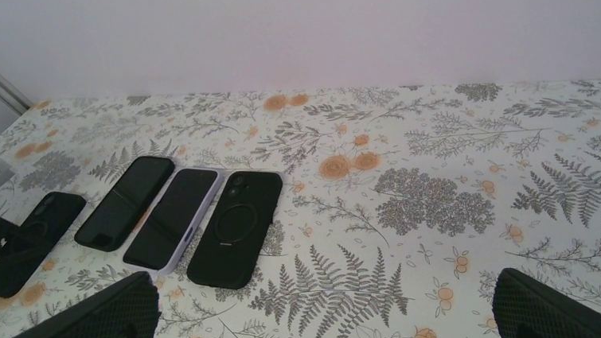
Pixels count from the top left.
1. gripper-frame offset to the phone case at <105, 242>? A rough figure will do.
28 centimeters left; 19 centimeters down; 27 centimeters forward.
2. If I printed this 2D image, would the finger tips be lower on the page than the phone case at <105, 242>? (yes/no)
Yes.
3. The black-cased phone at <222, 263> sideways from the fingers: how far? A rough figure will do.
12 centimeters left.
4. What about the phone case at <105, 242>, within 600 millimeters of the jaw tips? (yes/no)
Yes.
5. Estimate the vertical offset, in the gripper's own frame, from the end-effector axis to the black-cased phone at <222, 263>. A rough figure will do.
18 centimeters down.
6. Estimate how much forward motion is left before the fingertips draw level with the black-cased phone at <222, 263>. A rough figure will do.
22 centimeters.
